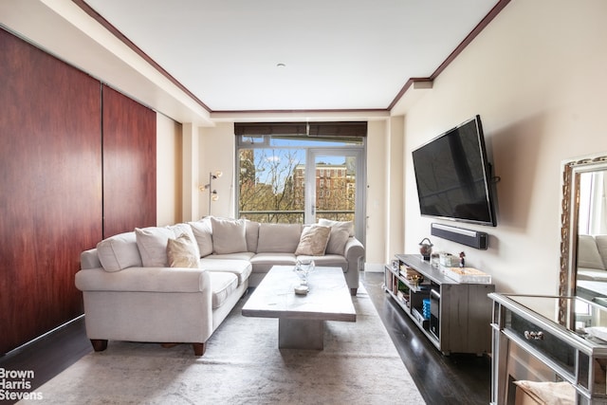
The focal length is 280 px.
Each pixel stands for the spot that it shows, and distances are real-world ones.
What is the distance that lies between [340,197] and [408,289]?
223cm

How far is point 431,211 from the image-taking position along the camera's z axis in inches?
116

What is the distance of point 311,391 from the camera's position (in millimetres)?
1730

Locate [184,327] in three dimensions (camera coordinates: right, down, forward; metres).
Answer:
(-0.88, 0.93, 2.10)

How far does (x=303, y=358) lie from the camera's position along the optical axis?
82.4 inches

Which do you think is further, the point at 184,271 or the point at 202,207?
the point at 202,207

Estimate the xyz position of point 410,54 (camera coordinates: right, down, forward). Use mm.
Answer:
(1025, -1422, 2729)

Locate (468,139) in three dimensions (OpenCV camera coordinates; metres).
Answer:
(1.21, -0.46, 2.09)

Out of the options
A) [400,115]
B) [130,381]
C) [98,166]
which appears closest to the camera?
[130,381]

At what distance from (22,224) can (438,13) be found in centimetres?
357

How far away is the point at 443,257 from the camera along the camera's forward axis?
2451mm

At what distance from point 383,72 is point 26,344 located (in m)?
4.10

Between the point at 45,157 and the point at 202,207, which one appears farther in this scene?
the point at 202,207

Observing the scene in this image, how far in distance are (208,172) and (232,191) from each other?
1.80ft

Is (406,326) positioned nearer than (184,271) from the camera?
No

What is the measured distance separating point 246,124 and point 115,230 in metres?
2.59

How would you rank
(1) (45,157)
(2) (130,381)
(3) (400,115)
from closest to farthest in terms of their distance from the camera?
1. (2) (130,381)
2. (1) (45,157)
3. (3) (400,115)

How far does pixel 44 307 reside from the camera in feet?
7.92

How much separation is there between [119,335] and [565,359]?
261 cm

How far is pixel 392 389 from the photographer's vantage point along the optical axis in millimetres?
1765

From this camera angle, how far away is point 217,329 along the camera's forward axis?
2535mm

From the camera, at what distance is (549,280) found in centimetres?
160

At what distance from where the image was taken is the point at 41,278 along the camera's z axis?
238cm
